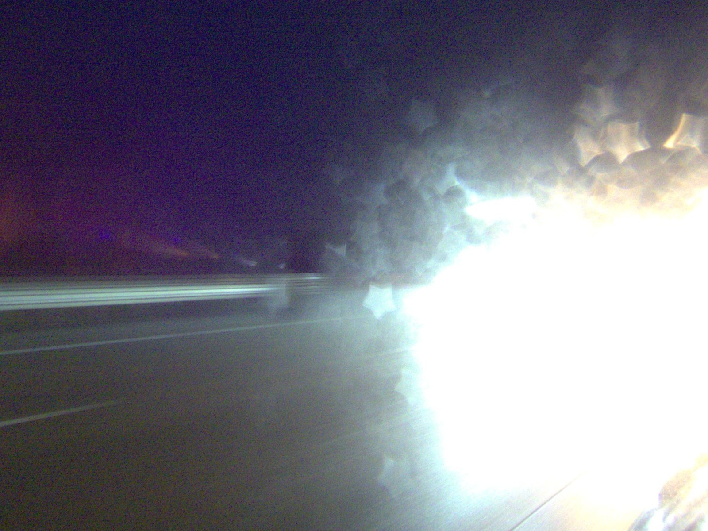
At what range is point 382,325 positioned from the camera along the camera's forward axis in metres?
10.5

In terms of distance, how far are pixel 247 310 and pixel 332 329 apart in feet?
16.9

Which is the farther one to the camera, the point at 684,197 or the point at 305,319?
the point at 684,197

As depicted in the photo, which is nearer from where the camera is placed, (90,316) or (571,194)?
(90,316)

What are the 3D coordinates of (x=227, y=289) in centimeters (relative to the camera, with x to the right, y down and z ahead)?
(-390, 72, 1335)

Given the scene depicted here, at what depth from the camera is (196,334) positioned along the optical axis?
29.5 feet

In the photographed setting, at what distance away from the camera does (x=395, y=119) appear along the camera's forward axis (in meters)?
1.34

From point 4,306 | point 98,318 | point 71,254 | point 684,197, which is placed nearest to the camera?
point 4,306

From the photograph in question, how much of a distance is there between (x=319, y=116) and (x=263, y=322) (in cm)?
950

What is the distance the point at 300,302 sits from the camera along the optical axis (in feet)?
50.8

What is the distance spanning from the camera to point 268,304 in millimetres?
15622

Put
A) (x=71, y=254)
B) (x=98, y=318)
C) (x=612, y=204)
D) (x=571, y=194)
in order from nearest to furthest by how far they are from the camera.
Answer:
(x=71, y=254), (x=98, y=318), (x=571, y=194), (x=612, y=204)

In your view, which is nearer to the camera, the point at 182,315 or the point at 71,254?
the point at 71,254

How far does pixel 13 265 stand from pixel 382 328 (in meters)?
8.52

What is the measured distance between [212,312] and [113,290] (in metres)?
2.81

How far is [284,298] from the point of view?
18003 millimetres

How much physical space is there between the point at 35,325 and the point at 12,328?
1.45ft

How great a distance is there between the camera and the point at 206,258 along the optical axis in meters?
39.5

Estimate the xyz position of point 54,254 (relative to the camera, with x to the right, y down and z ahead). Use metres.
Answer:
(-7.17, -0.25, 10.11)

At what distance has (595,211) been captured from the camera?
1702 cm

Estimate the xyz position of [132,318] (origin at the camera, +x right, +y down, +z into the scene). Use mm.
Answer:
(-5828, 1356, 11268)

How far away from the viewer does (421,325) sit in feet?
34.6

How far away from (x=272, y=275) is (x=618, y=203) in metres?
14.5
